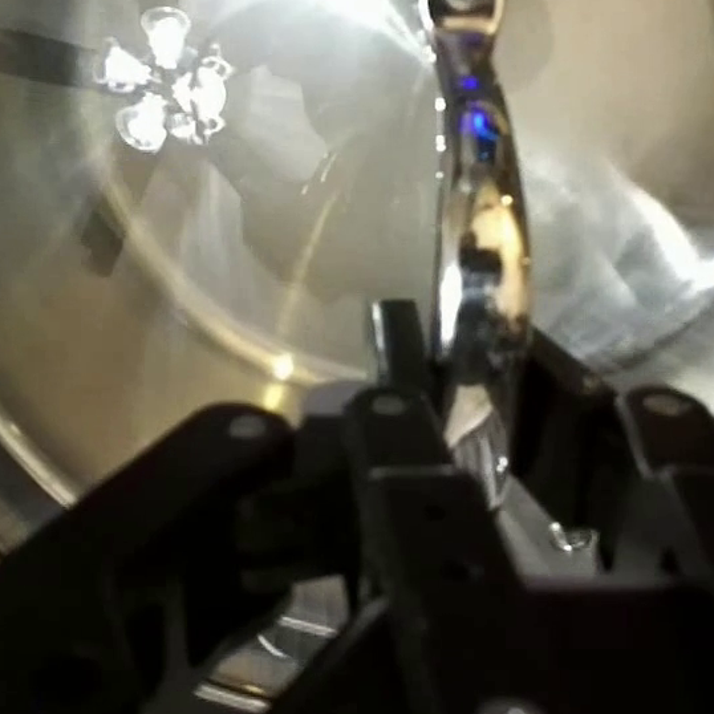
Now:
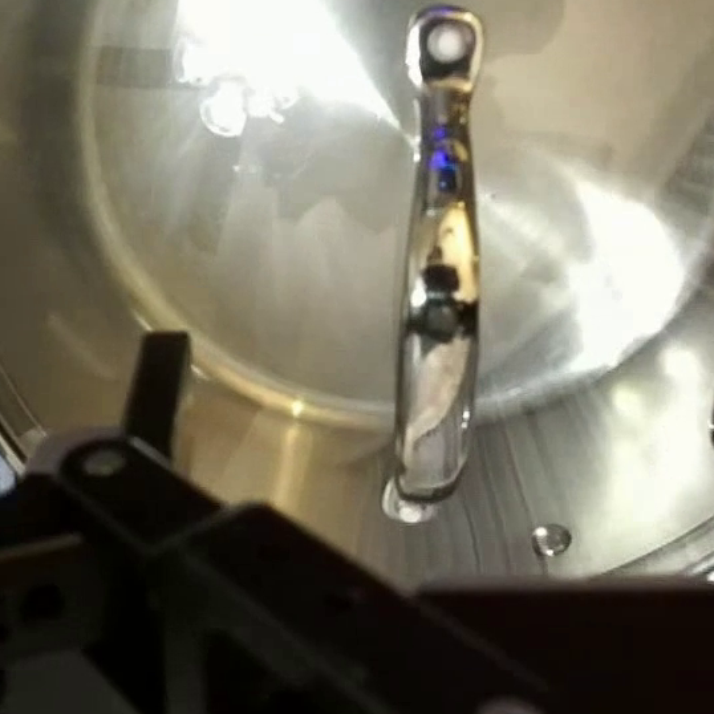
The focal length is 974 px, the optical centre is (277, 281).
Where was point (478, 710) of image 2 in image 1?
on the gripper
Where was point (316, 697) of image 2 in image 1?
on the gripper
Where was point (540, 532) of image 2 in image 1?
hidden
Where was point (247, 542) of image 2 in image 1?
on the gripper
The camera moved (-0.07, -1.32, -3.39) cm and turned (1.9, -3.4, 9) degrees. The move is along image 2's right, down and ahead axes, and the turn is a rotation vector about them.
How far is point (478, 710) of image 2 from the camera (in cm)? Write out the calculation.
Match in image 1: it moves with the camera, so can't triangulate
Depth ~ 7.1 cm
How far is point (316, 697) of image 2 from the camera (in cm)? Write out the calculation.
Match in image 1: it moves with the camera, so can't triangulate
Depth ~ 7.9 cm
